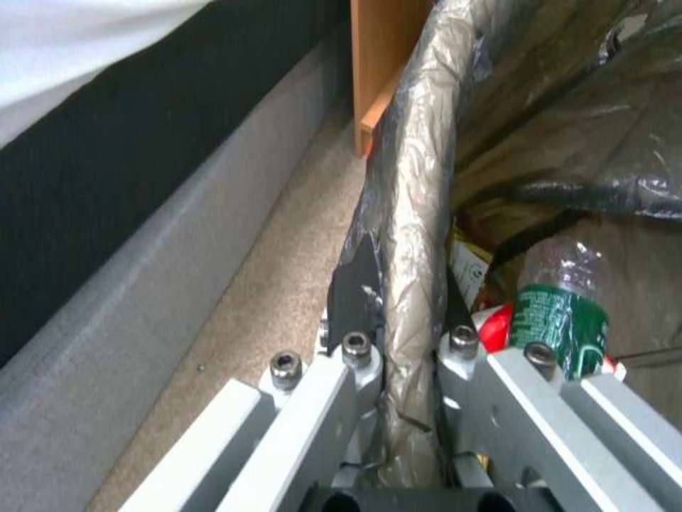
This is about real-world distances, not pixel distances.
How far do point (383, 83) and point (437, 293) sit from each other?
0.675 m

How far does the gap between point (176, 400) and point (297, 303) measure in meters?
0.212

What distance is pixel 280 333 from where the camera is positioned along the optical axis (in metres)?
0.558

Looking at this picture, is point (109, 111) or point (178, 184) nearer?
point (109, 111)

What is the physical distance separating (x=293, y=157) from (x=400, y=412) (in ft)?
2.106

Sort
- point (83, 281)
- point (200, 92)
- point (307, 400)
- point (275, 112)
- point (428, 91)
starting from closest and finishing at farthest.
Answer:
point (307, 400), point (428, 91), point (83, 281), point (200, 92), point (275, 112)

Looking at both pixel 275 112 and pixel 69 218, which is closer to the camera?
pixel 69 218

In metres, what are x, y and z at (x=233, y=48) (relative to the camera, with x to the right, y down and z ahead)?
(-0.135, -0.201, 0.436)

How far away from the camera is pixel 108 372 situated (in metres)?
0.409

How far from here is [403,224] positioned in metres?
0.102

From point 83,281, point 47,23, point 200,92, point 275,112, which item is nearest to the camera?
point 47,23

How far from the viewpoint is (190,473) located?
0.065 metres

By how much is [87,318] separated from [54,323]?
0.027 meters

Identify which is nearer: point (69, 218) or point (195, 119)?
point (69, 218)

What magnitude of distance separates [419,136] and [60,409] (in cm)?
44.1

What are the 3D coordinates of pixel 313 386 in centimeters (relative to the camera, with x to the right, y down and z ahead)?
(-0.6, 2.2, 8.2)

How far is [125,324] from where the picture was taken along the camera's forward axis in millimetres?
407

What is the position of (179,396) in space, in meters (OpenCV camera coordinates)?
(-0.243, 0.153, 0.520)

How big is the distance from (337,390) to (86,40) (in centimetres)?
33.0

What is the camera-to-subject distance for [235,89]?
46.7 centimetres

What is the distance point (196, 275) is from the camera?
0.503 meters

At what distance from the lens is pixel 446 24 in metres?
0.120

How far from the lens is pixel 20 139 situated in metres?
0.270
